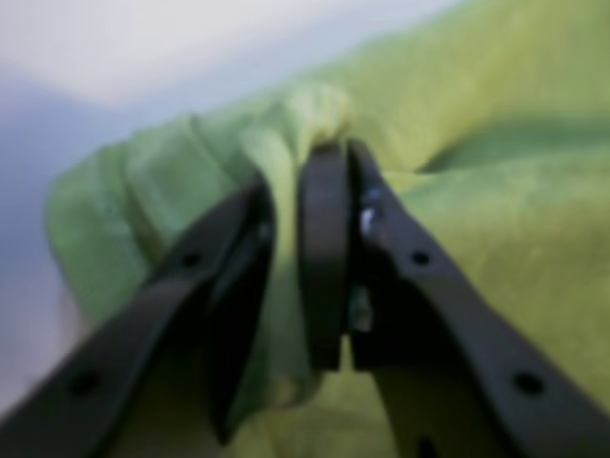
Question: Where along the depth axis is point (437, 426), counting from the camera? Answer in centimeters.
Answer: about 7.6 cm

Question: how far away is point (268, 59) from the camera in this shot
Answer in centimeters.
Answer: about 16.5 cm

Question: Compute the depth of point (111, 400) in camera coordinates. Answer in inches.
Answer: about 2.4 in

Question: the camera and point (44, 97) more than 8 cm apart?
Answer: yes

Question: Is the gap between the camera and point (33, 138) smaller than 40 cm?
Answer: yes

